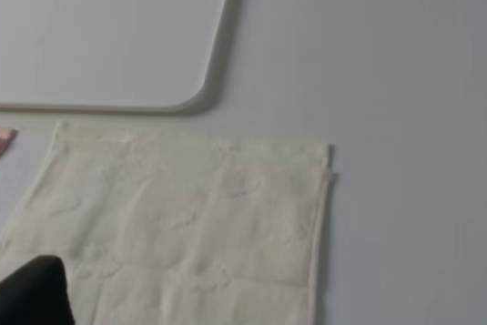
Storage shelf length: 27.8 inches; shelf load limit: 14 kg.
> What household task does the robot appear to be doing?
Probably folding a cloth
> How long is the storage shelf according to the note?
27.8 inches
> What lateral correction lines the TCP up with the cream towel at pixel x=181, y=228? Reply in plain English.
The left/right gap between the gripper fingers and the cream towel at pixel x=181, y=228 measures 5.8 cm to the left.
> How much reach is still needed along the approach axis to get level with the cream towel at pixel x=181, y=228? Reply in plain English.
Counting only the direction the gripper points, the cream towel at pixel x=181, y=228 is ahead of the jaw tips by 26.3 cm.
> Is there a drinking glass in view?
No
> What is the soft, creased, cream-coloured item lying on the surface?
A cloth or towel
